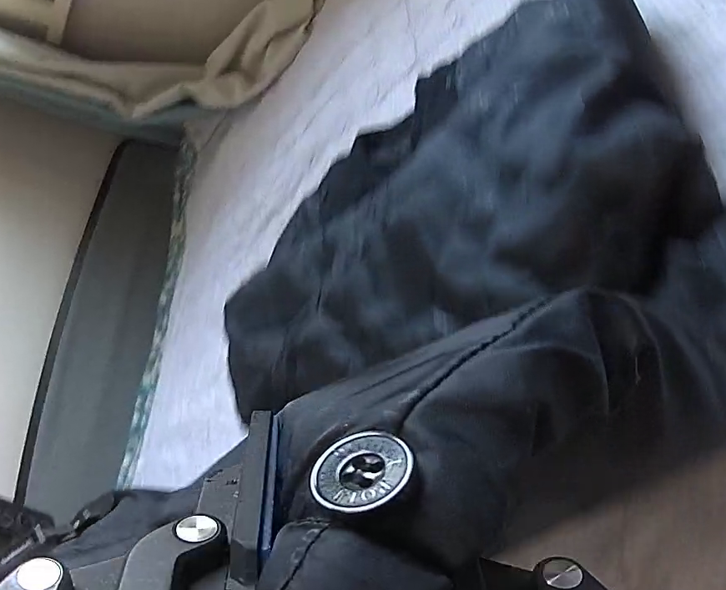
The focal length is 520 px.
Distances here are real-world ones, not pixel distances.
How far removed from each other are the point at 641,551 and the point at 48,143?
4.882ft

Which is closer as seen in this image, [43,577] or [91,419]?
[43,577]

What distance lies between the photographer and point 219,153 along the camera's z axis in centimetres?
110.9

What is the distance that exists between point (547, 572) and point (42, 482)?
1122 millimetres

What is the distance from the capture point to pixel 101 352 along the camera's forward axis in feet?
3.466

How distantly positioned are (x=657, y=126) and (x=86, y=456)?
1.125 meters

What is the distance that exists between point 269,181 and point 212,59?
1.477ft

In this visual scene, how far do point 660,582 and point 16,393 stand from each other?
1.192m

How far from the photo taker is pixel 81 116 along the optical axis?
116.9 cm

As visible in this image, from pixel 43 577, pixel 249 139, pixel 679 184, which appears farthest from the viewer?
pixel 249 139

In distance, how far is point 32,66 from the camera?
92.5 centimetres

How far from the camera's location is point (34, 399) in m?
0.965

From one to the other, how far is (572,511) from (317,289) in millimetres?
292

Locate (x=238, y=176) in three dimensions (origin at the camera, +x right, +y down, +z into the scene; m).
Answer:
(-0.238, -0.231, 0.957)

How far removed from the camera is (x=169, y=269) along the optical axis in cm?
119.5

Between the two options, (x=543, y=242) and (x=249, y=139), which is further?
(x=249, y=139)

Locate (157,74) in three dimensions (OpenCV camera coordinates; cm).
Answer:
(-46.0, -51.4, 103.9)

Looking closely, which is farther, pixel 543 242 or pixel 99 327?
pixel 99 327

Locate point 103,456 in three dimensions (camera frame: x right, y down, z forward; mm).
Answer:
(-551, 354, 967)

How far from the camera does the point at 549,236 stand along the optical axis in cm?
22.6

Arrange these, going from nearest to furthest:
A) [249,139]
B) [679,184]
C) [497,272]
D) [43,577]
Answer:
[43,577] < [679,184] < [497,272] < [249,139]

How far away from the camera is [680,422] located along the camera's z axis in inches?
6.83

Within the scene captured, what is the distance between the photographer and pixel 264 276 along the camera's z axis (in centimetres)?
52.7
